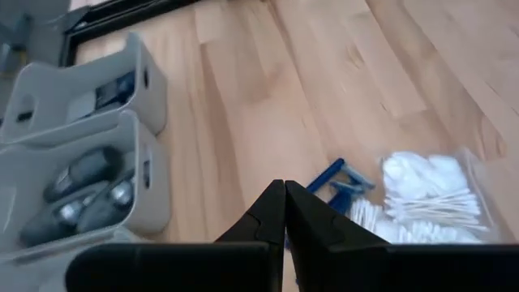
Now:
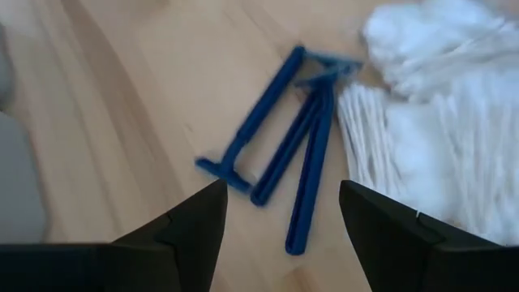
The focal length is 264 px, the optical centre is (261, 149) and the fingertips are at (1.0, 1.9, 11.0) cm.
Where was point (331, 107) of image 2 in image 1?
[347, 206]
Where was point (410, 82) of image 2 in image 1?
[397, 211]
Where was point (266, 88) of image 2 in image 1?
[314, 179]
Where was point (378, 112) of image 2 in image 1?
[372, 222]
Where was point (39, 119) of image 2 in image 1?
[176, 149]
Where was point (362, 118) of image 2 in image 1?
[361, 222]
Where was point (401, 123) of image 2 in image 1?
[382, 232]
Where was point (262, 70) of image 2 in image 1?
[312, 163]
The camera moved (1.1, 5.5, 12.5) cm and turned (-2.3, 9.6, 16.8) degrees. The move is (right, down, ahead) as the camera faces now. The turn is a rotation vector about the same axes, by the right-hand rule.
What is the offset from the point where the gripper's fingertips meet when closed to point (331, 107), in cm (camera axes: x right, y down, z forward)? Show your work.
Match in image 1: (347, 206)
Lens distortion: small
With the camera's turn undone = (347, 206) rotated by (2.3, -9.6, -16.8) degrees = (311, 173)
Parallax in y = 173 - 107 = 66 px
Pixels from centre = 173 - 149 = 24 px
Depth = (focal length · move down - pixels from centre · move ahead) / parallax = (264 · 5.5 - 24 · 12.5) / 66 = (1452 - 300) / 66 = 1152 / 66 = 17.5 cm
Right of the camera = (x - centre x) · depth / focal length = (331 - 261) · 17.5 / 264 = 4.6 cm
Down from the camera = (y - centre y) · depth / focal length = (107 - 149) · 17.5 / 264 = -2.8 cm
Offset = (right, down, depth) - fingertips = (4.6, -2.8, 17.5) - (1.0, 1.9, 11.0) = (3.6, -4.7, 6.5) cm
Between the fingers? no
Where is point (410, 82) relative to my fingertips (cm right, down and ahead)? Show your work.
Match in image 1: (397, 211)
Lens distortion: small
With the camera's turn undone = (397, 211) rotated by (2.3, -9.6, -16.8) degrees = (354, 164)
Parallax in y = 164 - 82 = 82 px
Pixels from centre = 164 - 149 = 15 px
Depth = (focal length · move down - pixels from centre · move ahead) / parallax = (264 · 5.5 - 15 · 12.5) / 82 = (1452 - 187.5) / 82 = 1264.5 / 82 = 15.4 cm
Right of the camera = (x - centre x) · depth / focal length = (410 - 261) · 15.4 / 264 = 8.7 cm
Down from the camera = (y - centre y) · depth / focal length = (82 - 149) · 15.4 / 264 = -3.9 cm
Offset = (right, down, depth) - fingertips = (8.7, -3.9, 15.4) - (1.0, 1.9, 11.0) = (7.7, -5.8, 4.4) cm
Between the fingers? no
